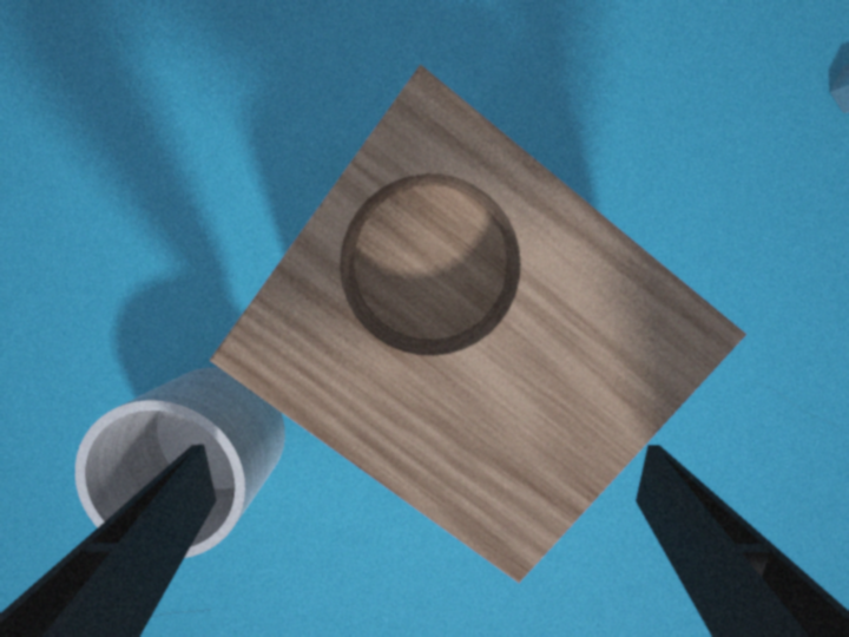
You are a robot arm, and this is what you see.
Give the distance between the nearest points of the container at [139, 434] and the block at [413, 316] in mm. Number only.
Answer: 28
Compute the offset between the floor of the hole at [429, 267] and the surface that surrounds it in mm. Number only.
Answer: 15
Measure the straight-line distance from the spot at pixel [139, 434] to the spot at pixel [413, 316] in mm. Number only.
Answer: 103
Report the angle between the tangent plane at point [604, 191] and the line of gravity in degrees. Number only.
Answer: 90
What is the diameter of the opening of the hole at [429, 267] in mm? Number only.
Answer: 32
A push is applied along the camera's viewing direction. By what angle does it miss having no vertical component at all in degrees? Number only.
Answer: 81
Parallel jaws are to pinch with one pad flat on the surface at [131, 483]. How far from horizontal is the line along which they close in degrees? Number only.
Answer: 0
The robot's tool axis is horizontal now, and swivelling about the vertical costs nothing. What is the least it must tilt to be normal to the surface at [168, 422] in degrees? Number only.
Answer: 90
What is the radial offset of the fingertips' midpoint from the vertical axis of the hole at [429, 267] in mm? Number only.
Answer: 50
